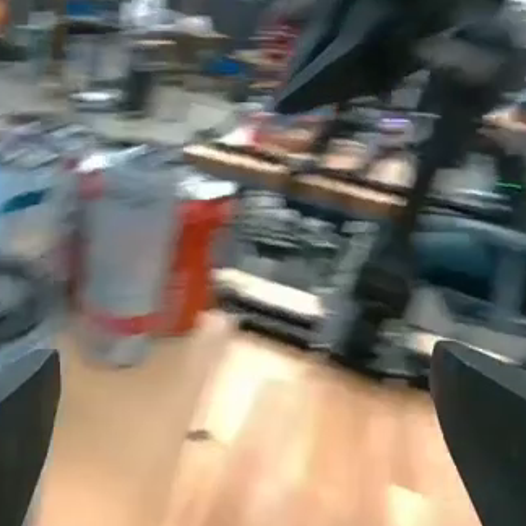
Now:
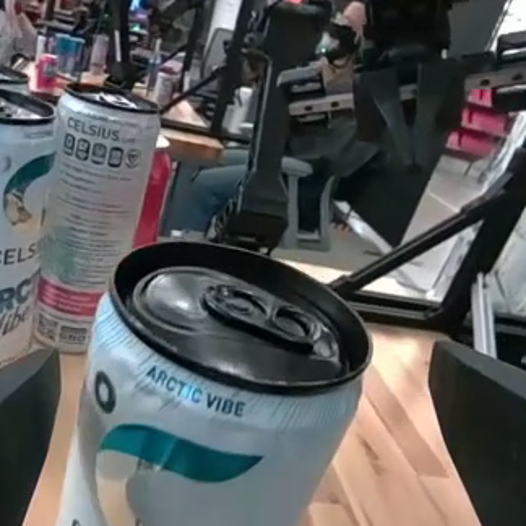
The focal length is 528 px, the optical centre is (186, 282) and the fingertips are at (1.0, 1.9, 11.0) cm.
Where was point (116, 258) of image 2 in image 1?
[137, 289]
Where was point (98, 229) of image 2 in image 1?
[121, 263]
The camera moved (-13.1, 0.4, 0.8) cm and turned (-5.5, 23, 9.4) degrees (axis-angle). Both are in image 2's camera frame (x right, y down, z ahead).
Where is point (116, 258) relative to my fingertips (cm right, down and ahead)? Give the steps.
In image 1: (137, 289)
Lens distortion: small
Corrected for the turn = (137, 289) rotated by (5.5, -23, -9.4) degrees = (-100, 263)
Disparity in x = -100 − 116 = -216 px
Pixels from centre = -100 − 186 = -286 px
Depth = (focal length × move right − pixels from centre × move ahead) ÷ disparity = (528 × (-13.1) − (-286) × 0.8) ÷ (-216) = (-6916.8 − (-228.8)) ÷ (-216) = -6688 ÷ (-216) = 31.0 cm
Right of the camera = (x − centre x) × depth ÷ focal length = (116 − 186) × 31.0 ÷ 528 = -4.1 cm
Down from the camera = (y − centre y) × depth ÷ focal length = (258 − 282) × 31.0 ÷ 528 = -1.4 cm
From the fingertips = (right, down, depth) − fingertips = (-4.1, -1.4, 31.0) − (1.0, 1.9, 11.0) = (-5.1, -3.3, 20.0) cm
Between the fingers? no
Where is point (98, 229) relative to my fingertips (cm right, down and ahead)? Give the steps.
In image 1: (121, 263)
Lens distortion: small
Corrected for the turn = (121, 263) rotated by (5.5, -23, -9.4) degrees = (-127, 237)
Disparity in x = -127 − 98 = -225 px
Pixels from centre = -127 − 186 = -313 px
Depth = (focal length × move right − pixels from centre × move ahead) ÷ disparity = (528 × (-13.1) − (-313) × 0.8) ÷ (-225) = (-6916.8 − (-250.4)) ÷ (-225) = -6666.4 ÷ (-225) = 29.6 cm
Right of the camera = (x − centre x) × depth ÷ focal length = (98 − 186) × 29.6 ÷ 528 = -4.9 cm
Down from the camera = (y − centre y) × depth ÷ focal length = (229 − 282) × 29.6 ÷ 528 = -3.0 cm
From the fingertips = (right, down, depth) − fingertips = (-4.9, -3.0, 29.6) − (1.0, 1.9, 11.0) = (-5.9, -4.9, 18.6) cm
Between the fingers? no
